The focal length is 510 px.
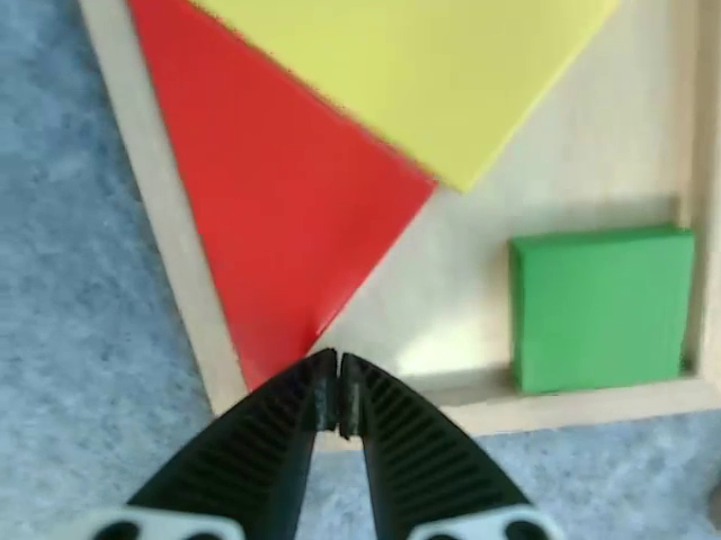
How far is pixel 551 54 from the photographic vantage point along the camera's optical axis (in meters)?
0.092

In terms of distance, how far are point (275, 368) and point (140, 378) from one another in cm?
3.5

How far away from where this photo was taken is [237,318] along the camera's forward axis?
0.114m

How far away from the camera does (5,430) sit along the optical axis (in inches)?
5.16

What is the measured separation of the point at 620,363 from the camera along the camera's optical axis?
113 mm

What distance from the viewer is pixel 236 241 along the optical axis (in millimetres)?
107

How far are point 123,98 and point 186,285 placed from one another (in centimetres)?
3.8

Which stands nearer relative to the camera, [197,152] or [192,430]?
[197,152]

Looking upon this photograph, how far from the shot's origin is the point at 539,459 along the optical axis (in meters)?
0.135

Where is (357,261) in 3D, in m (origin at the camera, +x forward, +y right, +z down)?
(0.109, -0.003, -0.002)

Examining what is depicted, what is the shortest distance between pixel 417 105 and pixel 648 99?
0.152 ft

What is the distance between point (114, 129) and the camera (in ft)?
0.342

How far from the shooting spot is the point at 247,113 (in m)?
0.098

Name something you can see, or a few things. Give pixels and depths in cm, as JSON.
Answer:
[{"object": "green square", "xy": [601, 307], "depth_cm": 10.9}, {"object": "square wooden tray", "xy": [161, 225], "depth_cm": 10.3}, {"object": "yellow triangle", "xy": [450, 66], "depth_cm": 9.3}]

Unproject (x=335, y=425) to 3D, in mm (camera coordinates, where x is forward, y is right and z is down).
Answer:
(113, -8, 35)

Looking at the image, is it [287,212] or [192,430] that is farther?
[192,430]

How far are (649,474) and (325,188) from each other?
0.372ft

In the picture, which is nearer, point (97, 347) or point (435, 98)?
point (435, 98)
